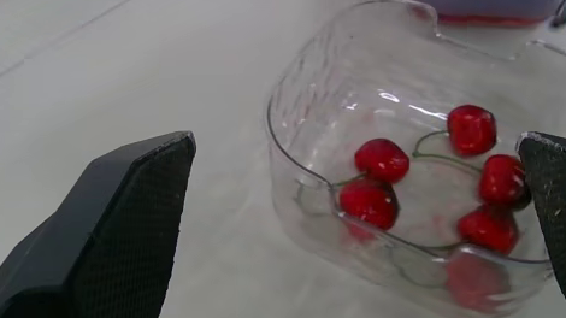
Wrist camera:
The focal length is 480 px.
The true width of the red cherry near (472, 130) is 28 millimetres.
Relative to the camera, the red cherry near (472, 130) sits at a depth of 294 millimetres.
